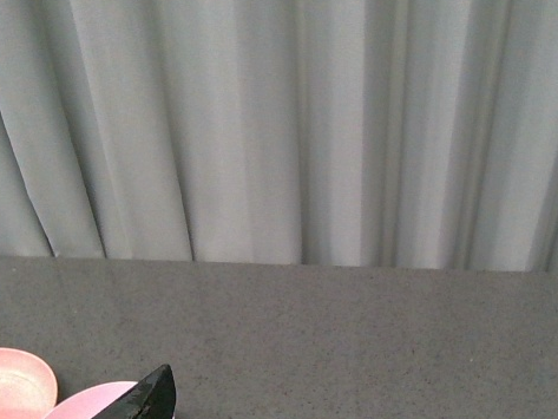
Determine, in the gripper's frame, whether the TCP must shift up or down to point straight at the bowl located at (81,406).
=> Down.
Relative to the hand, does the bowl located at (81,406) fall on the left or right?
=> Left.
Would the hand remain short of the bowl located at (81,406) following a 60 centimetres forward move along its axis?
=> Nope.
